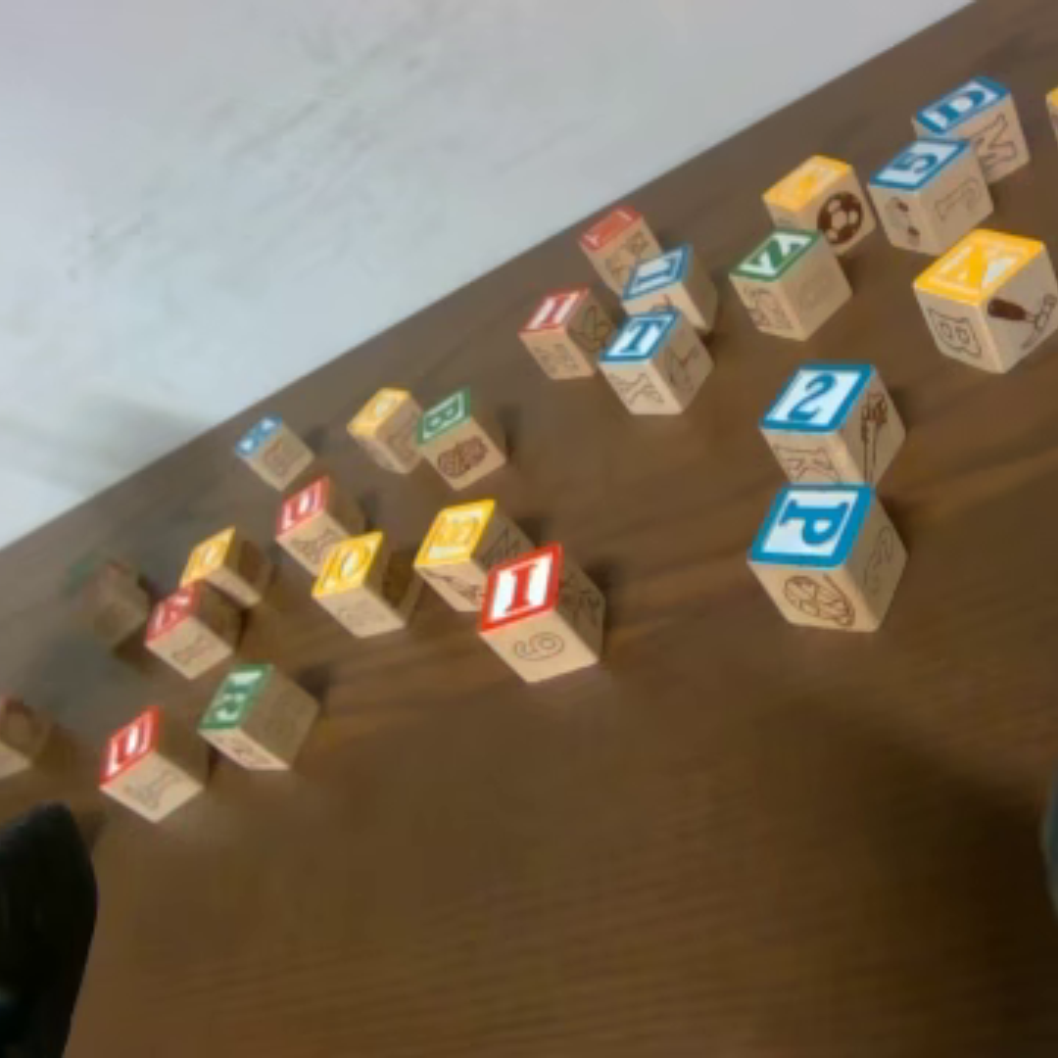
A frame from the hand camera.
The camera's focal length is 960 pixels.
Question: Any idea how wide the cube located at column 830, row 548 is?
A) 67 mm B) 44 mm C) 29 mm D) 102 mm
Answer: B

